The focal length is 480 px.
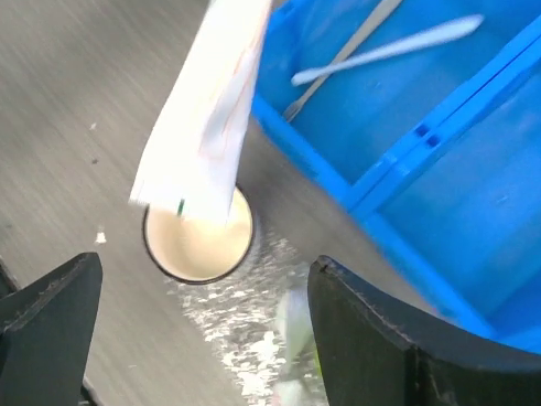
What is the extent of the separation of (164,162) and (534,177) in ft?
1.216

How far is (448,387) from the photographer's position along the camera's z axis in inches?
2.60

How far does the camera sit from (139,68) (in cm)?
50.3

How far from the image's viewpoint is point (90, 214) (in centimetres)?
47.6

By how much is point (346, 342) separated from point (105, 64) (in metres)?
0.480

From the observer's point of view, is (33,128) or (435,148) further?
(33,128)

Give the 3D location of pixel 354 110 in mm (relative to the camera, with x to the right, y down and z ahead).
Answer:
(78, -88, 472)

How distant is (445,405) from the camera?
6.7cm

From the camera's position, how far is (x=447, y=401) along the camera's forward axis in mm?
66

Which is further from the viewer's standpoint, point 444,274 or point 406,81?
point 406,81

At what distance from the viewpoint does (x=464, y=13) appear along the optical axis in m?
0.479

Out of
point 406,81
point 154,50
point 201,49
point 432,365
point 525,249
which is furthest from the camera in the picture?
point 154,50

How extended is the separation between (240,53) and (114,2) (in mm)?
395

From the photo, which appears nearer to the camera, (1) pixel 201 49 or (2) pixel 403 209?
(1) pixel 201 49

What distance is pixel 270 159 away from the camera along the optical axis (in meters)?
0.472

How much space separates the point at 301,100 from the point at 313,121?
0.077 ft

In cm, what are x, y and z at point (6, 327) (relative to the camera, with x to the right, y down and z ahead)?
(-4.8, 2.3, 8.1)

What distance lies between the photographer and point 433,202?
0.450 metres

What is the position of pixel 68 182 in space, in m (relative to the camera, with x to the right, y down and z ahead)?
(-0.214, -0.022, 0.484)

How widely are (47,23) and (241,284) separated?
0.373 m

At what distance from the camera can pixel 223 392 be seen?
1.418 ft

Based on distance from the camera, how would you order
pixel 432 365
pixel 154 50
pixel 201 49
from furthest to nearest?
pixel 154 50, pixel 201 49, pixel 432 365

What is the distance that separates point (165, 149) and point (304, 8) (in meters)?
0.250
